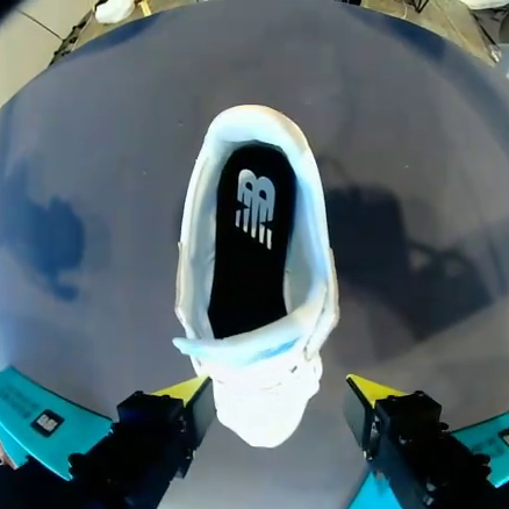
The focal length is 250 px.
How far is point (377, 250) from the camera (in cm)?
22.6
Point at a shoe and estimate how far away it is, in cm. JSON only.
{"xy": [257, 299], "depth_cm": 19.5}
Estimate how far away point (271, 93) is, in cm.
19.5
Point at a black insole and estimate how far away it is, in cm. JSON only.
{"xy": [255, 214], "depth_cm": 18.0}
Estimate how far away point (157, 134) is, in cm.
20.2
